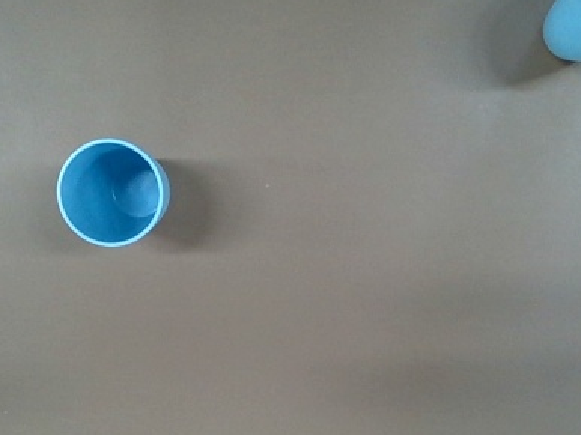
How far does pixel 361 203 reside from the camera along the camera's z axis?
54.0 cm

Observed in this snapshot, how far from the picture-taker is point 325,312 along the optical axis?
1.788 feet

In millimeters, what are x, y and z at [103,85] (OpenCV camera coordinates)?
(-168, -118, 521)

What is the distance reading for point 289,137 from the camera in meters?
0.532

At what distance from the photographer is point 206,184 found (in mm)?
531

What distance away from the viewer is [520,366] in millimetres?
558

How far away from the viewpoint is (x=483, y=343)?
1.820 feet

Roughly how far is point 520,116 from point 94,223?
1.249 feet

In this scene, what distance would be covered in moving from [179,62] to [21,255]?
0.753ft

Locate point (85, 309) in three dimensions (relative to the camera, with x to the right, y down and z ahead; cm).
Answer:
(-19.5, 8.6, 53.3)

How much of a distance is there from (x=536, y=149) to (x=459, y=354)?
7.81 inches

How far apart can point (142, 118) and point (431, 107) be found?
25.7 centimetres

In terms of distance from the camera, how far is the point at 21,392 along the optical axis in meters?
0.535

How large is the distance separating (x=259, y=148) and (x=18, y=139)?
219 millimetres

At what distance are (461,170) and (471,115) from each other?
0.161 feet

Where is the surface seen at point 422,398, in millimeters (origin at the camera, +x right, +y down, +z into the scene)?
(126, 173, 555)

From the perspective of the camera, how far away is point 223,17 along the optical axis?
523 millimetres

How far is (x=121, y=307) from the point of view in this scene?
1.753ft
